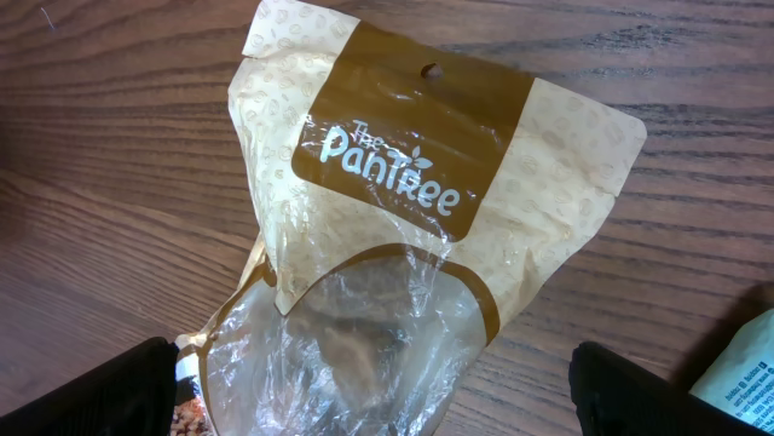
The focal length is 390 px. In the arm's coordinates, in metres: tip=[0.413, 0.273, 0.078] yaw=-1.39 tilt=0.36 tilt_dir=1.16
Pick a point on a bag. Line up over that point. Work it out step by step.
Bag: pixel (411, 207)
Where the gripper would land: (429, 274)
Gap right in the image ~ -0.006 m
Gap up in the image ~ 0.027 m
Image right, in the arm's axes = (cos(yaw), sin(yaw)) = (cos(-1.39), sin(-1.39)) = (0.180, -0.984)
Image up, in the arm's axes = (-sin(yaw), cos(yaw)) = (0.984, 0.180)
Move = gap right * image right + gap up * image up = -0.006 * (0.180, -0.984) + 0.027 * (0.984, 0.180) = (0.025, 0.011) m
Goal = tip + move = (0.413, 0.273) + (0.025, 0.011) = (0.438, 0.284) m
Distance to move = sqrt(0.025**2 + 0.011**2) = 0.027 m
Already lined up (within 0.02 m)? 0.027 >= 0.02, so no
